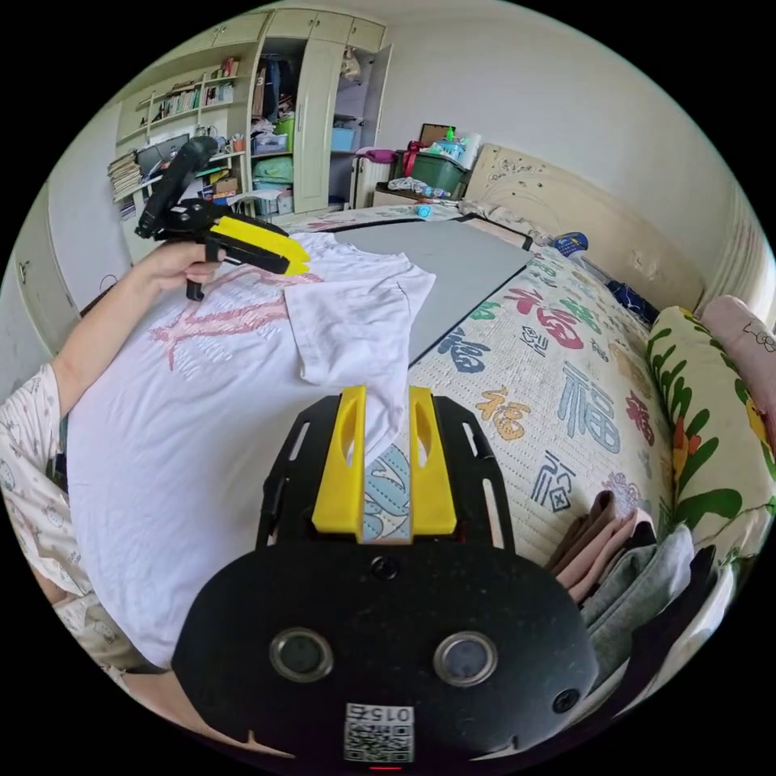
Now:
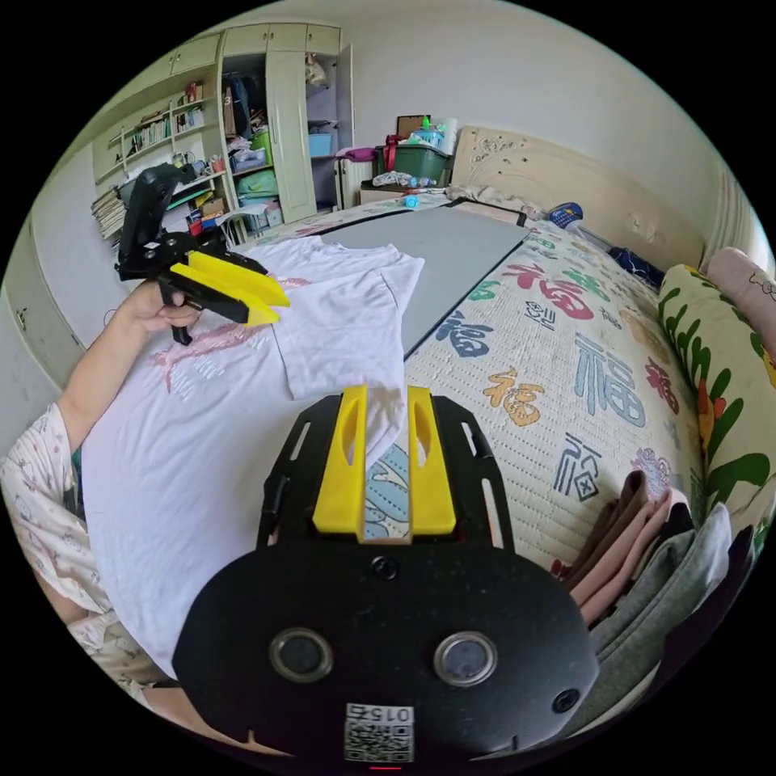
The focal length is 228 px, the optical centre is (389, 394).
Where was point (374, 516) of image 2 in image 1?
[371, 508]
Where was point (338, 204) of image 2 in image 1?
[350, 202]
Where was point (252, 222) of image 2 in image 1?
[262, 207]
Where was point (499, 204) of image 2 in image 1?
[508, 225]
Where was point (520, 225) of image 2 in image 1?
[526, 249]
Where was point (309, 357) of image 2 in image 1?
[319, 354]
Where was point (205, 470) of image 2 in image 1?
[207, 452]
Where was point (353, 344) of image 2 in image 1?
[362, 347]
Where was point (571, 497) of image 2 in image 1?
[546, 507]
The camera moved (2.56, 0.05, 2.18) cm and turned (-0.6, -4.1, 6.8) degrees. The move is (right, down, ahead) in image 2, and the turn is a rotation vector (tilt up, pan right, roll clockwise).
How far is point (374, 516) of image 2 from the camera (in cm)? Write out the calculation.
Same point in image 1: (371, 508)
Lens distortion: too large to triangulate
Estimated depth ≈ 20.1 cm
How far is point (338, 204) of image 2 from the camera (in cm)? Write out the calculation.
Same point in image 1: (350, 202)
Lens distortion: too large to triangulate
Estimated depth ≈ 225.7 cm
